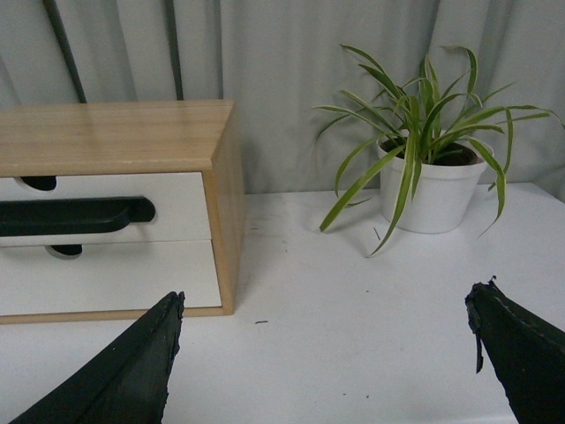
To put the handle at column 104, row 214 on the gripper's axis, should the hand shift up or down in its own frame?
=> down
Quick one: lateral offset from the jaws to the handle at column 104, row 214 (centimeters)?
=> 17.7 cm to the left
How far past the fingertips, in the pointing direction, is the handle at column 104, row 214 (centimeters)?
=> roughly 21.1 cm
